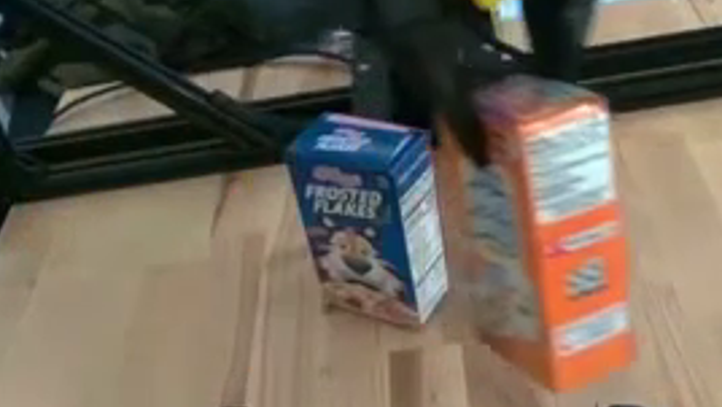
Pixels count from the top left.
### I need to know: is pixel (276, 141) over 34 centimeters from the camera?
yes

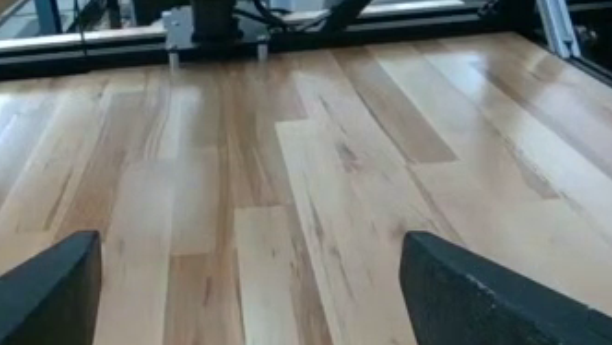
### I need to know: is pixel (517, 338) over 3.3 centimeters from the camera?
yes

